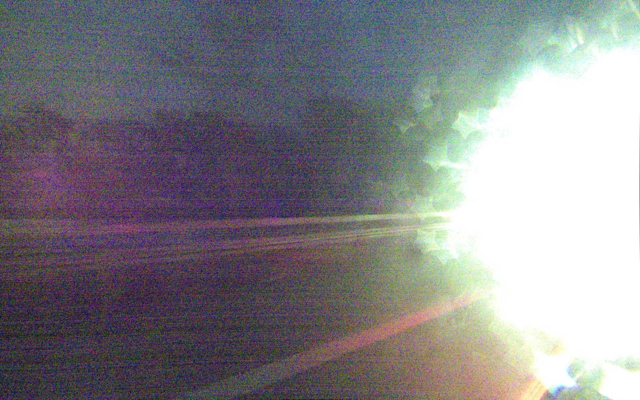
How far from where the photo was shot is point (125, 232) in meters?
5.88

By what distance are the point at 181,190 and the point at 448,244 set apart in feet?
34.8

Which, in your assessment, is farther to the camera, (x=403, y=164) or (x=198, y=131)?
(x=403, y=164)

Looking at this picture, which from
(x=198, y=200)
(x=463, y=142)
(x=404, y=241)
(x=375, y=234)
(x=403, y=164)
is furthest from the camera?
(x=403, y=164)

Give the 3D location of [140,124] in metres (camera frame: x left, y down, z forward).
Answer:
(7.51, -2.94, 14.21)

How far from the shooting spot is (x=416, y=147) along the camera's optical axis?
73127mm

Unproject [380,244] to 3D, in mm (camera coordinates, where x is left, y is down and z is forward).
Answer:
(-2039, 1454, 10439)

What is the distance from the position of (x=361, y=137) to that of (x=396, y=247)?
63.1 meters

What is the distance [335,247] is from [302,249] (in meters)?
1.16

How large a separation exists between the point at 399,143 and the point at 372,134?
5325 mm

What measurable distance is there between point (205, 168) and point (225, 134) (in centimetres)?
173

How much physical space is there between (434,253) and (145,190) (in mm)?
10473

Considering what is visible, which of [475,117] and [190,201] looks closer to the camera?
[190,201]

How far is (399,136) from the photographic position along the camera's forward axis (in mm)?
59821

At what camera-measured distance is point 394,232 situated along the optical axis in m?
10.9

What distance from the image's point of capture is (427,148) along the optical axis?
7259 cm

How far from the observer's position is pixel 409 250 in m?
10.2

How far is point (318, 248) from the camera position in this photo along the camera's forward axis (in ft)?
29.2

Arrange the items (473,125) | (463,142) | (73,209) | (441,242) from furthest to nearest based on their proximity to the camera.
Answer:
(463,142) → (473,125) → (441,242) → (73,209)

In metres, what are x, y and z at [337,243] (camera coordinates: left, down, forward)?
(-0.69, 1.42, 10.28)

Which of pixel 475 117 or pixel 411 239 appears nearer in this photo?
pixel 411 239

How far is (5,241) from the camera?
5.02 meters

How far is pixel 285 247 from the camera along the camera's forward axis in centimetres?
804
